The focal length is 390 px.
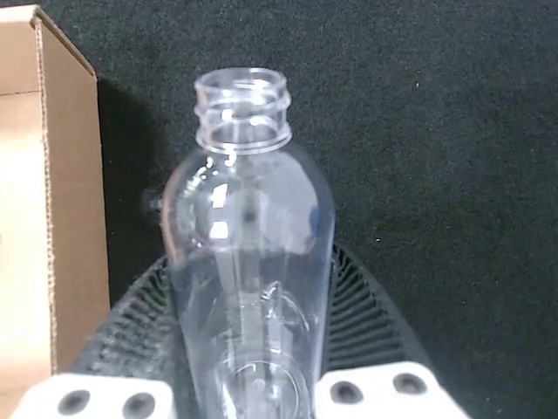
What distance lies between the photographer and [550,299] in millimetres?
175

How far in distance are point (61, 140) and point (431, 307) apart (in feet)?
0.550

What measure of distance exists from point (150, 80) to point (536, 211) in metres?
0.194

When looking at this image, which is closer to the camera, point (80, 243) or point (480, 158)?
point (80, 243)

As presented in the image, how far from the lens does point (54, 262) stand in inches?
5.20

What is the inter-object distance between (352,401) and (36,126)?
191 mm

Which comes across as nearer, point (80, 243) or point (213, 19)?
point (80, 243)

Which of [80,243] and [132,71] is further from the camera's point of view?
[132,71]

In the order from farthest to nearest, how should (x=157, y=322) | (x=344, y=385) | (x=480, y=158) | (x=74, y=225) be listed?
(x=480, y=158)
(x=74, y=225)
(x=157, y=322)
(x=344, y=385)

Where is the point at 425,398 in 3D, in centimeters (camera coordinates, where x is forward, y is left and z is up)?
(8.8, -3.4, -4.3)

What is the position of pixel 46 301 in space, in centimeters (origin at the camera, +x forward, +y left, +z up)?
(18.1, 10.4, -4.3)

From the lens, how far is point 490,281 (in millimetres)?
177

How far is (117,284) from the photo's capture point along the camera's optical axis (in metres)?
0.182

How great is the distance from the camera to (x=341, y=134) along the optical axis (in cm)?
19.0

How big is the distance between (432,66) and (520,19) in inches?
2.06

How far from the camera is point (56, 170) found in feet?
0.464

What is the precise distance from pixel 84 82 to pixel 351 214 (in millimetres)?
136

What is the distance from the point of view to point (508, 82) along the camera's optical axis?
19.2 centimetres

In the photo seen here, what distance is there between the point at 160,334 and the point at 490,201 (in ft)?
0.508

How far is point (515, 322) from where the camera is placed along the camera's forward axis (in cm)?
17.4

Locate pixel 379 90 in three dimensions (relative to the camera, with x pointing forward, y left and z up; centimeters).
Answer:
(19.3, -5.1, 5.6)

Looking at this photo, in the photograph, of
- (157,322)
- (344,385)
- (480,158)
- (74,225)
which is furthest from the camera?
(480,158)

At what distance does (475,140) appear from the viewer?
18.8 cm
